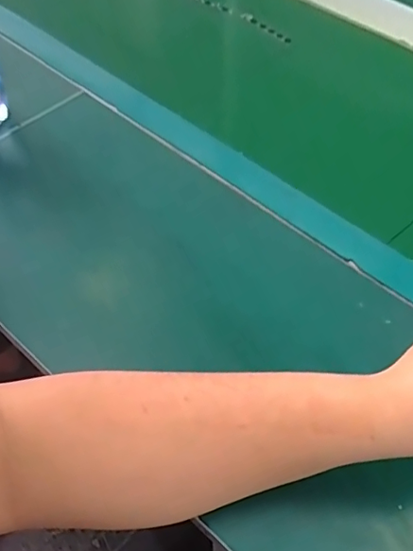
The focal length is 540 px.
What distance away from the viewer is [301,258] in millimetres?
581

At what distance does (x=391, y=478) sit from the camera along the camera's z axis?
1.148 feet

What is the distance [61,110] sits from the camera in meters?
0.627

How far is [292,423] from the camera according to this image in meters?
0.292

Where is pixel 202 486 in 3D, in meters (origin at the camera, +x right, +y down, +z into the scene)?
(-0.002, 0.128, 0.304)

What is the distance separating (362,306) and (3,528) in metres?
0.418

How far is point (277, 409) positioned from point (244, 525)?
0.091 metres

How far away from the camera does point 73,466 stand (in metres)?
0.288

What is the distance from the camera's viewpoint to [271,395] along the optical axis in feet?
0.990

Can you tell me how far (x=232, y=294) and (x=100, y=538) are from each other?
0.979 feet

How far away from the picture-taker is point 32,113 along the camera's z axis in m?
0.625

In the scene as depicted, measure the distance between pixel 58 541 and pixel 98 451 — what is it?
0.574 feet

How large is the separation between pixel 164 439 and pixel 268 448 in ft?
0.198

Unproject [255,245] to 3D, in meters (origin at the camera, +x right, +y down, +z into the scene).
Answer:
(0.050, -0.024, 0.579)

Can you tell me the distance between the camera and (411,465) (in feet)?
1.170

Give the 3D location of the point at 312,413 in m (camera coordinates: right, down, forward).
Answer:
(0.059, 0.079, 0.291)

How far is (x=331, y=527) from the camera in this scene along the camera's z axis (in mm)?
328

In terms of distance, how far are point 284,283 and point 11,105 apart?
34.9 centimetres
